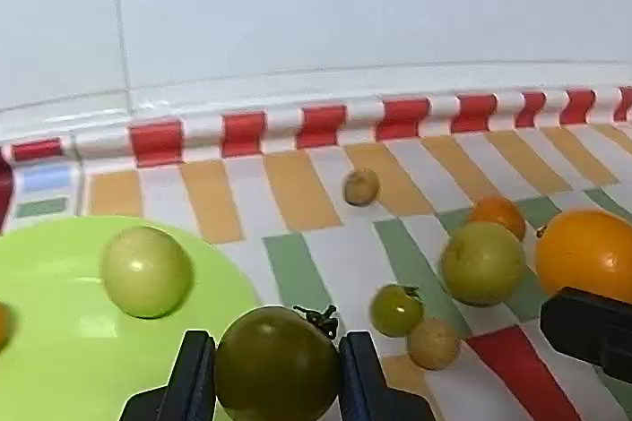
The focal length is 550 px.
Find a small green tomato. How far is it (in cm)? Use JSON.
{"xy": [397, 309], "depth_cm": 28.3}
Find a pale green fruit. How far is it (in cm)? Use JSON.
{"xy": [146, 271], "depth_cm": 27.8}
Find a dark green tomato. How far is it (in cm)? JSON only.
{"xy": [276, 370], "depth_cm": 11.0}
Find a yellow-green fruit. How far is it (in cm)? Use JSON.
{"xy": [482, 262], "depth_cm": 29.1}
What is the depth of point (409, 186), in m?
0.416
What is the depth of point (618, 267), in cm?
12.8
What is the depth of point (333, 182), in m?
0.421
